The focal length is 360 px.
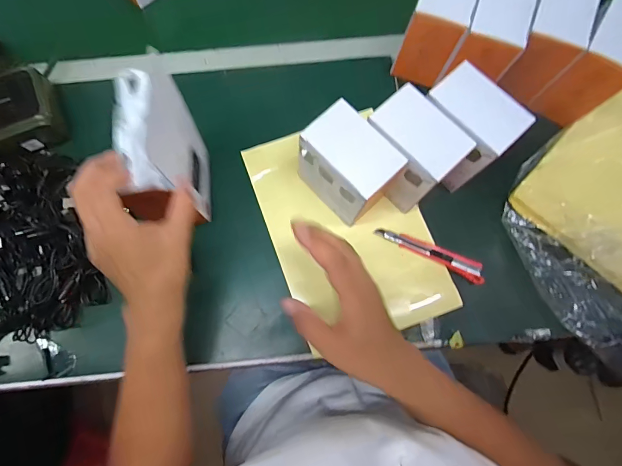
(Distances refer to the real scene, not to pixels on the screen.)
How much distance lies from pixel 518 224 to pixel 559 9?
0.246 meters

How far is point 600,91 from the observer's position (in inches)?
17.31

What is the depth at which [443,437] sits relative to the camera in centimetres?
32.8

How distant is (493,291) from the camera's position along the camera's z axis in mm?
479

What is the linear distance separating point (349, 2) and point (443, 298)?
61.1 cm

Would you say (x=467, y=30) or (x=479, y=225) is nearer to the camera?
(x=467, y=30)

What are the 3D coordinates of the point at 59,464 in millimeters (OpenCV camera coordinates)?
(-428, 394, 607)

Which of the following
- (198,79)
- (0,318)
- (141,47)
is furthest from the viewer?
(141,47)

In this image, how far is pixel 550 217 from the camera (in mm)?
449

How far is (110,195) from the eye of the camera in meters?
0.289

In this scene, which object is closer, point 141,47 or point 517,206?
point 517,206

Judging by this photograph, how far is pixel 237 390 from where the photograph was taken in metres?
0.570

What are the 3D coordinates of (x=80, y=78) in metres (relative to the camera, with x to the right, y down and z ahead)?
(-0.322, -0.216, 0.495)

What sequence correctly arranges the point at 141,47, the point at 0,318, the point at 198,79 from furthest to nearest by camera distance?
the point at 141,47 → the point at 198,79 → the point at 0,318

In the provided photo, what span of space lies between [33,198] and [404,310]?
47.0 centimetres

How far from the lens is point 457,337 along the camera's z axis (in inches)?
17.49

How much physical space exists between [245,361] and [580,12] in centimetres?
55.2

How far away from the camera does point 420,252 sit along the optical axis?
463mm

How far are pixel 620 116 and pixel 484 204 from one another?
0.204 m

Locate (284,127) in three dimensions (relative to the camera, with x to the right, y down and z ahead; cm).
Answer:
(-4.2, -16.7, 57.2)

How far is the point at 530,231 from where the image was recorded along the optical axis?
46.2 centimetres

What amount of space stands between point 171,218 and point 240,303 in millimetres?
167
